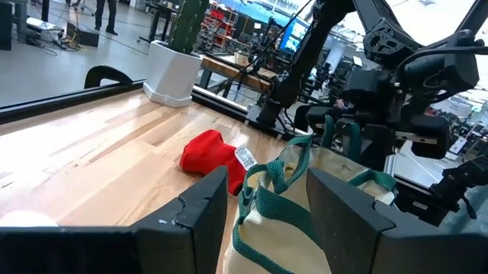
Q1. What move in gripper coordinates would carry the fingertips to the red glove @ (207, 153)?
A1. 7.3 cm to the left, 10.5 cm down and 27.6 cm forward

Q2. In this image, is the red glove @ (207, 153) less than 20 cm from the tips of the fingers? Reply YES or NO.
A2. NO

